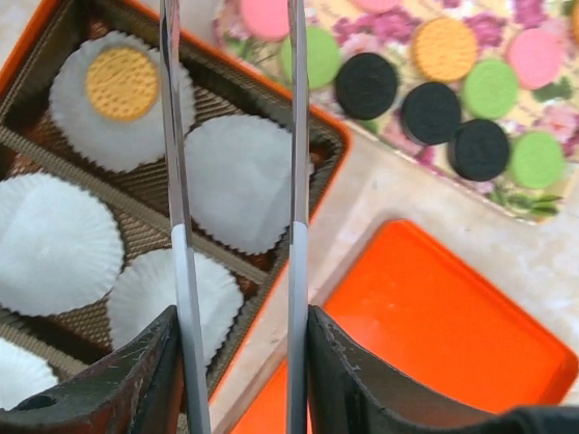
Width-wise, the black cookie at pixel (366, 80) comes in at 5 cm.
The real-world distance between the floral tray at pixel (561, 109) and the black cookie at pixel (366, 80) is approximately 17 cm.
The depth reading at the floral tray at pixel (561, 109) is 35 cm.
